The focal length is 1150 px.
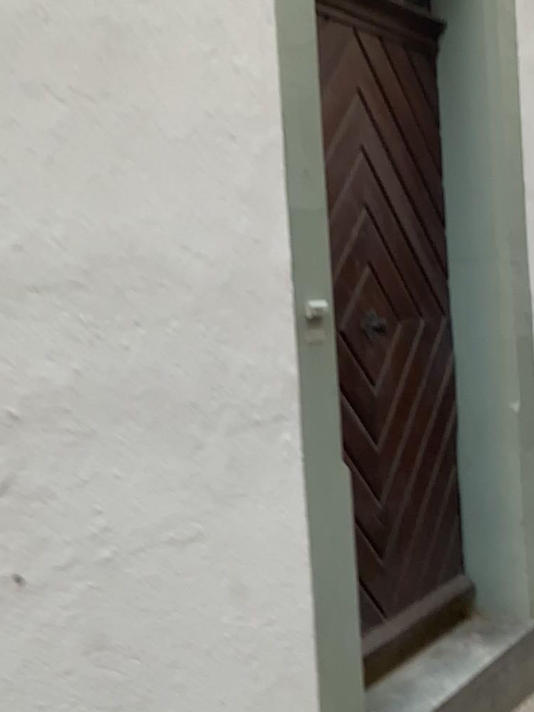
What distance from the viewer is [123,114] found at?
7.87 feet

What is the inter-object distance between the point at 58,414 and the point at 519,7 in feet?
9.61

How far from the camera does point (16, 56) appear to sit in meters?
2.14

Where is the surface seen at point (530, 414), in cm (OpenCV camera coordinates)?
(101, 23, 439)

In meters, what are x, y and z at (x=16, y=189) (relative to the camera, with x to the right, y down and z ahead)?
(-0.46, -0.31, 2.14)

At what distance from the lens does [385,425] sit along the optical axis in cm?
392

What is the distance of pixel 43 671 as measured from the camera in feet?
7.15

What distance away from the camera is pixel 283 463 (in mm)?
2912

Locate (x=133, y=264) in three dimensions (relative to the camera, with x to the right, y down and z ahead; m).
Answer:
(-0.28, -0.19, 2.43)

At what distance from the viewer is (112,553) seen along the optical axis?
236 cm

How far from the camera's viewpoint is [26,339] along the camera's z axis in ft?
7.11

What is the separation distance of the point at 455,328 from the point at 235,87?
6.12ft

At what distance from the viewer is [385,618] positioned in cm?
388

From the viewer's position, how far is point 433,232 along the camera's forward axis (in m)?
4.26

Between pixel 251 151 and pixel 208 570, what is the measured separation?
998 millimetres
